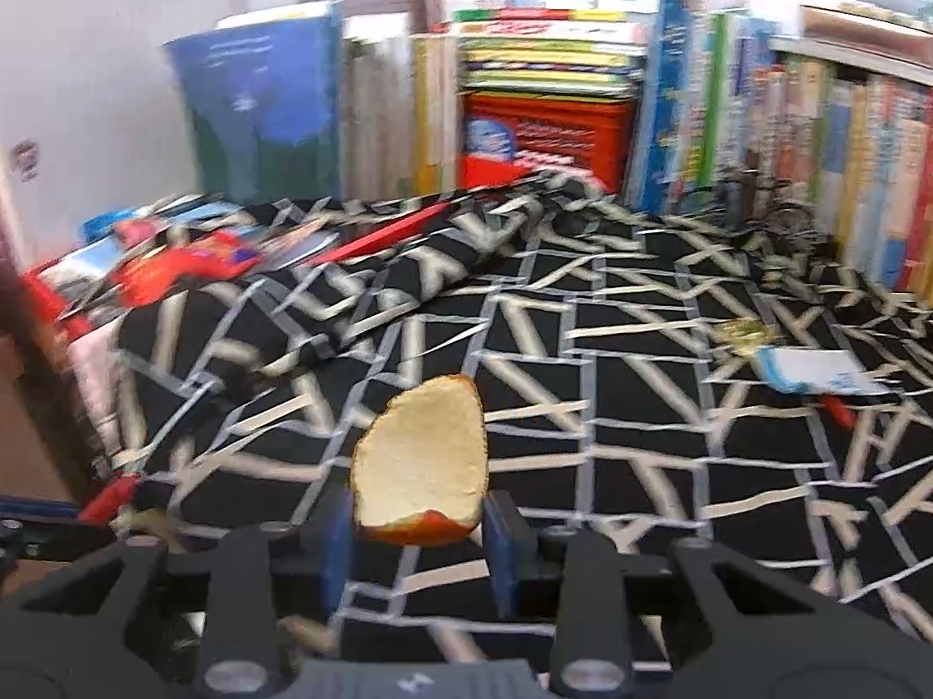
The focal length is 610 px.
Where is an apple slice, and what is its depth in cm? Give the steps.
Pixel: (421, 462)
Edges: (352, 463), (486, 458)
Size in pixels = √((486 - 352)² + (463 - 458)²) = 134 px
Real size ≈ 3.4 cm
Distance from the camera = focal length × real size / size in pixels = 610 × 3.4 / 134 = 15.5 cm
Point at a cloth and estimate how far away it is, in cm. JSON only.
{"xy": [580, 310], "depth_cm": 49.8}
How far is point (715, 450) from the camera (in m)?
0.343
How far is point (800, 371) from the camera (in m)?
0.382
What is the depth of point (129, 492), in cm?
25.3
